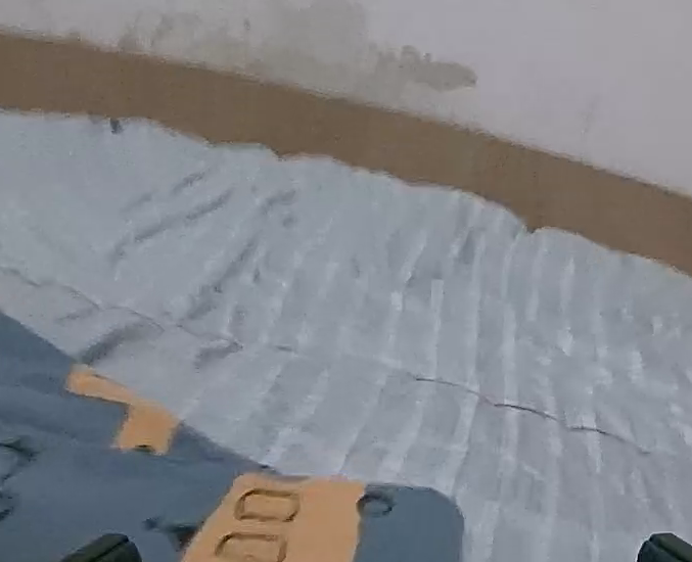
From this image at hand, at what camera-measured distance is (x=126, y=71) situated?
4.010ft

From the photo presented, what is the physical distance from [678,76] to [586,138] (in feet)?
0.682

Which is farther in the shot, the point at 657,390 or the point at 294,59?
the point at 294,59

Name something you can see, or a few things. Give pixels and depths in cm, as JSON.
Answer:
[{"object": "pants", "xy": [54, 471], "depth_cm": 20.4}]

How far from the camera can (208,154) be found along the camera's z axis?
1.923 feet

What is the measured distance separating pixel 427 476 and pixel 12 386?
0.482 ft

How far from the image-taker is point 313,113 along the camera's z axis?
3.790 ft

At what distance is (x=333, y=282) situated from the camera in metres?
0.396

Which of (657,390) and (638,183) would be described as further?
(638,183)

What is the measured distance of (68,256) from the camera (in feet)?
1.253

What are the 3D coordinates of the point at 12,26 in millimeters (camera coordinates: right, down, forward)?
(-731, -569, 1505)

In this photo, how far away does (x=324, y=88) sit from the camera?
140.6 cm

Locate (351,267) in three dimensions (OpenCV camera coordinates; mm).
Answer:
(3, -7, 414)

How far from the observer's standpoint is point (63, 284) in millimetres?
351

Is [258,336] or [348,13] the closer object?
[258,336]

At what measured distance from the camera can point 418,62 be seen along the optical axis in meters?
1.355

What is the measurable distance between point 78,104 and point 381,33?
616 millimetres

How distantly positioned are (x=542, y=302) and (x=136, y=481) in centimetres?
27.2
